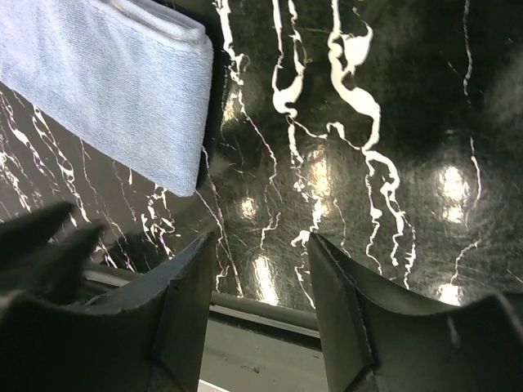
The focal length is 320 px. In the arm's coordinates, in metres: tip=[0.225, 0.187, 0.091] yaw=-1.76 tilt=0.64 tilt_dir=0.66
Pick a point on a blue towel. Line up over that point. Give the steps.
Blue towel: at (118, 69)
Where the gripper would land: (321, 180)
Offset right in the image ≈ -0.146 m
Offset up in the image ≈ 0.068 m
Image right, in the arm's axes = (cos(yaw), sin(yaw)) = (cos(-1.76), sin(-1.76)) = (-0.188, -0.982)
Image up, in the arm's axes = (-sin(yaw), cos(yaw)) = (0.982, -0.188)
Move = offset right × image right + offset up × image up = -0.146 × (-0.188, -0.982) + 0.068 × (0.982, -0.188) = (0.094, 0.131) m
New position = tip + move = (0.225, 0.187) + (0.094, 0.131) = (0.319, 0.318) m
Length of the move = √(0.094² + 0.131²) = 0.161 m
Lined up before moving (within 0.02 m)? 0.161 ≥ 0.02, so no
